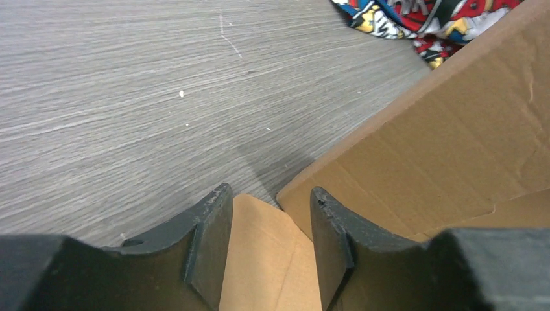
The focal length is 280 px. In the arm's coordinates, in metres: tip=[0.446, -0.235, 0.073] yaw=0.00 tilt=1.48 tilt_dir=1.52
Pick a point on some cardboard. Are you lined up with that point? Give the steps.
Cardboard: pixel (445, 157)
Going straight down, the gripper lands at: (235, 223)
Offset right in the image ≈ 0.056 m
Offset up in the image ≈ 0.000 m
Image right, in the arm's axes = (cos(yaw), sin(yaw)) = (cos(0.00), sin(0.00)) = (1.000, 0.000)
Image up, in the arm's axes = (-sin(yaw), cos(yaw)) = (0.000, 1.000)
Move = offset right × image right + offset up × image up = 0.056 × (1.000, 0.000) + 0.000 × (0.000, 1.000) = (0.056, 0.000) m
Goal = tip + move = (0.446, -0.235) + (0.056, 0.000) = (0.502, -0.235) m
Length of the move = √(0.056² + 0.000²) = 0.056 m
Lined up (within 0.02 m)? 0.056 ≥ 0.02, so no
